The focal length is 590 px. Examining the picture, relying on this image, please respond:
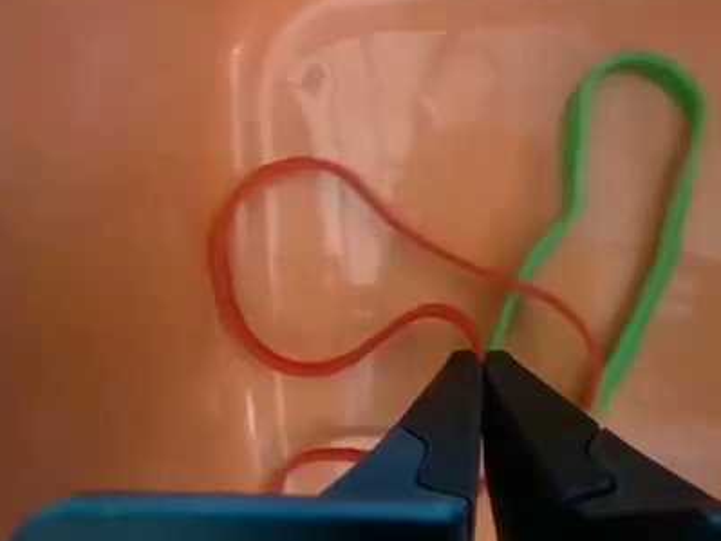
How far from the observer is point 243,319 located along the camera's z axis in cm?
12.5

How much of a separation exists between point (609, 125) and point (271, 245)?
0.071 m

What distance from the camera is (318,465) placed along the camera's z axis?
0.407 ft

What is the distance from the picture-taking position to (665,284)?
0.362 ft

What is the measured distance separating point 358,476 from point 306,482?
0.218 feet

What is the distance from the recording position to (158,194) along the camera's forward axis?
0.410 feet

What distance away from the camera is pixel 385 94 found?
4.56 inches

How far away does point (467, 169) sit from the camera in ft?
0.374

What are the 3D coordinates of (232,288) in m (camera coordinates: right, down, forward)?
(-0.026, 0.004, 0.125)

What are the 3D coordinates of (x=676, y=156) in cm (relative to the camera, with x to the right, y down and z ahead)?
(6.1, -2.2, 10.7)

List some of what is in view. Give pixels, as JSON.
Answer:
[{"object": "red band", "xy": [313, 274]}, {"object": "green band", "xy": [633, 219]}]

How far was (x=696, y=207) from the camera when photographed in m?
0.108

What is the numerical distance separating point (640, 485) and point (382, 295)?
68 millimetres

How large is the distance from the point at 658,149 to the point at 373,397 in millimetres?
75

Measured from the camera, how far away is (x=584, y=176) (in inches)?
4.35
